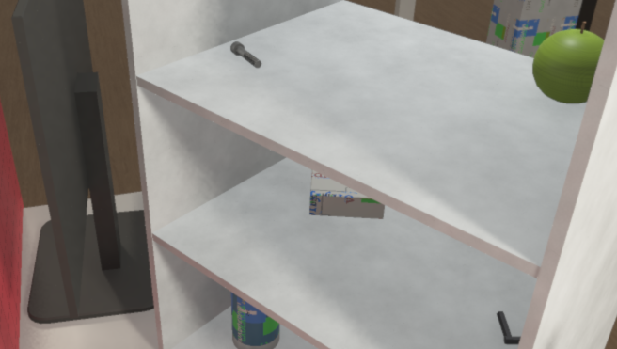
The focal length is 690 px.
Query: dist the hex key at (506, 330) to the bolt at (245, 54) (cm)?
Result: About 35.5 centimetres.
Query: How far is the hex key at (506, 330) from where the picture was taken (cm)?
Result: About 62.6 centimetres.
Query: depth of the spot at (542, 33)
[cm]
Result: About 265.8 centimetres.
